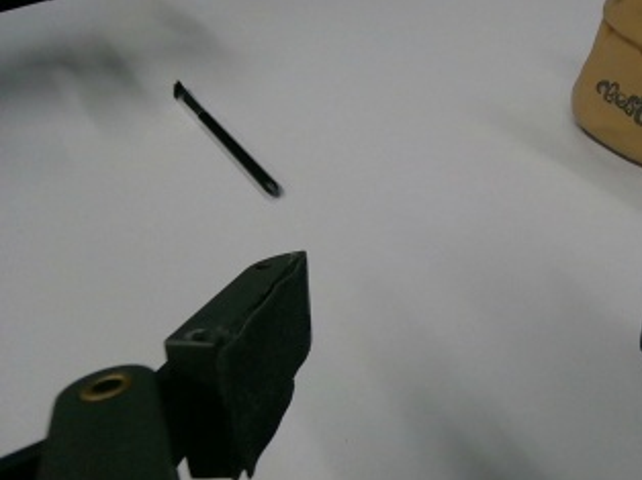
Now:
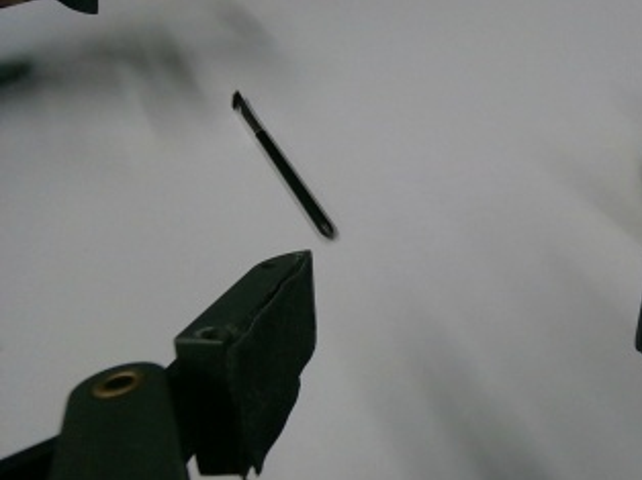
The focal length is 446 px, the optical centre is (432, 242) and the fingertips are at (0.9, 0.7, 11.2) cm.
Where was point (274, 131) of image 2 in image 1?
[216, 112]
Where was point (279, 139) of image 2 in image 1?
[221, 118]
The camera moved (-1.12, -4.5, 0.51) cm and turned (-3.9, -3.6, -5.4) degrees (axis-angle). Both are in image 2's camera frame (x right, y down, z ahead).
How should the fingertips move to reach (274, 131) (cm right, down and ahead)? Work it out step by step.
Match in image 1: (216, 112)
Lens distortion: small
Without the rotation = (216, 112) rotated by (3.9, 3.6, 5.4) degrees = (259, 64)
Shift in y = 64 − 131 = -67 px
Pixels from centre = 64 − 242 = -178 px
Depth = (focal length × move down − pixels from centre × move ahead) ÷ shift = (446 × (-4.5) − (-178) × 0.51) ÷ (-67) = (-2007 − (-90.78)) ÷ (-67) = -1916.22 ÷ (-67) = 28.6 cm
Right of the camera = (x − centre x) × depth ÷ focal length = (274 − 432) × 28.6 ÷ 446 = -10.1 cm
Down from the camera = (y − centre y) × depth ÷ focal length = (131 − 242) × 28.6 ÷ 446 = -7.1 cm
From the fingertips = (right, down, depth) − fingertips = (-10.1, -7.1, 28.6) − (0.9, 0.7, 11.2) = (-11.0, -7.8, 17.4) cm
Would closing now pinch that exact spot? no
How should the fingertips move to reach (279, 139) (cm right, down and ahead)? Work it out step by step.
Match in image 1: (221, 118)
Lens distortion: small
Without the rotation = (221, 118) rotated by (3.9, 3.6, 5.4) degrees = (264, 70)
Shift in y = 70 − 139 = -69 px
Pixels from centre = 70 − 242 = -172 px
Depth = (focal length × move down − pixels from centre × move ahead) ÷ shift = (446 × (-4.5) − (-172) × 0.51) ÷ (-69) = (-2007 − (-87.72)) ÷ (-69) = -1919.28 ÷ (-69) = 27.8 cm
Right of the camera = (x − centre x) × depth ÷ focal length = (279 − 432) × 27.8 ÷ 446 = -9.5 cm
Down from the camera = (y − centre y) × depth ÷ focal length = (139 − 242) × 27.8 ÷ 446 = -6.4 cm
From the fingertips = (right, down, depth) − fingertips = (-9.5, -6.4, 27.8) − (0.9, 0.7, 11.2) = (-10.4, -7.1, 16.6) cm
Would closing now pinch that exact spot? no
